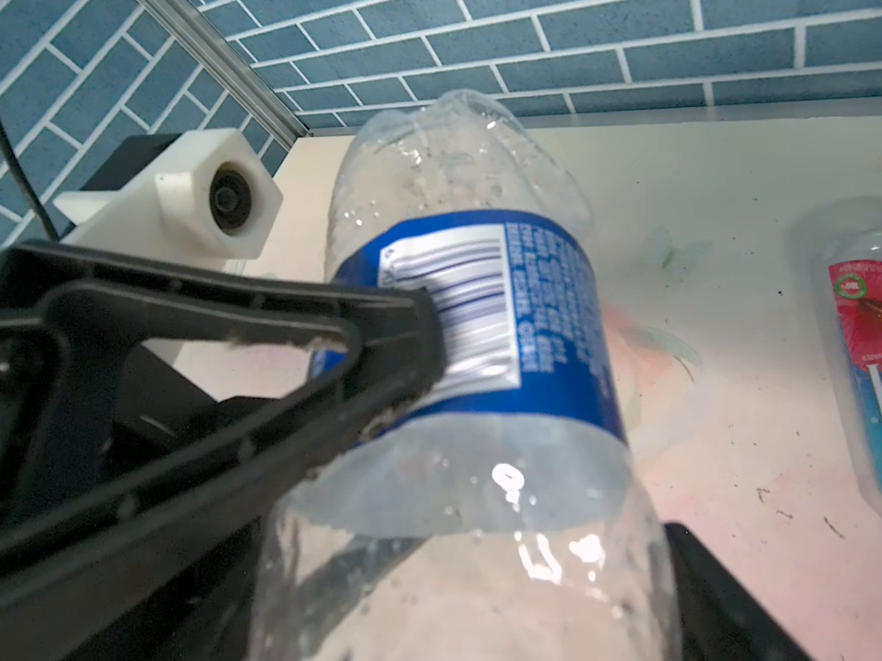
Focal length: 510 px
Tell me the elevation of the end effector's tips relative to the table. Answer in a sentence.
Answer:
The tips are 22.2 cm up.
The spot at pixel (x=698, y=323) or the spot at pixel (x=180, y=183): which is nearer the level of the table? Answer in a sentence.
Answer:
The spot at pixel (x=698, y=323) is lower.
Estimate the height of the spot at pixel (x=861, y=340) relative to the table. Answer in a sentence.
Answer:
It's 5.3 cm up.
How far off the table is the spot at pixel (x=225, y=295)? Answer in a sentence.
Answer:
Its height is 26.8 cm.
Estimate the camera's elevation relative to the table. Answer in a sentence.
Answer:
It's 31.6 cm up.
